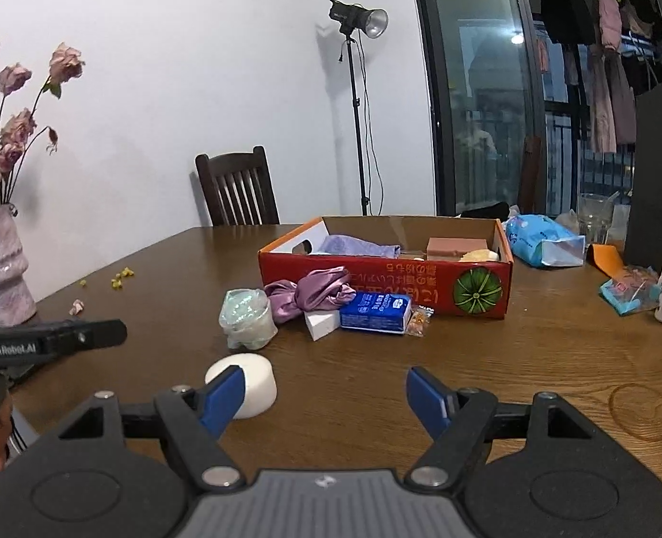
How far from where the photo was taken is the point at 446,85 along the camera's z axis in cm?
176.6

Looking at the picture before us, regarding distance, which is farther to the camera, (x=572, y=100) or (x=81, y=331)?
(x=572, y=100)

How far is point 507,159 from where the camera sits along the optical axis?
1.876 m

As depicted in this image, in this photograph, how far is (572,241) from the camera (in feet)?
1.593

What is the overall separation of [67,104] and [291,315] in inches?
31.50

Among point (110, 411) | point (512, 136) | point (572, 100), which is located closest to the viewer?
point (110, 411)

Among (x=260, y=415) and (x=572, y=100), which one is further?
(x=572, y=100)

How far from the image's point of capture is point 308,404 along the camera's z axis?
0.287m

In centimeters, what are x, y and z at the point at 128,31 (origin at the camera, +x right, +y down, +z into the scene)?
(-58.6, -70.7, 74.0)

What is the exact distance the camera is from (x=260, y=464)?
225mm

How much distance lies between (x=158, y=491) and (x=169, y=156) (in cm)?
112.1

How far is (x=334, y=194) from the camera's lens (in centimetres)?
212.4

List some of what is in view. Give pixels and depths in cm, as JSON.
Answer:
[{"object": "lavender cloth", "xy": [357, 246], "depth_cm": 59.4}, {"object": "pink block", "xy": [455, 246], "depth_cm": 53.9}]

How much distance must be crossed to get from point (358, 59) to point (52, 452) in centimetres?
209.6

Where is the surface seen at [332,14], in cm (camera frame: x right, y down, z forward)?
(1.2, -138.4, 156.4)

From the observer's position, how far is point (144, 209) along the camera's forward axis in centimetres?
91.9

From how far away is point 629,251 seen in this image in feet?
1.572

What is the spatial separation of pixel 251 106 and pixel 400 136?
36.31 inches
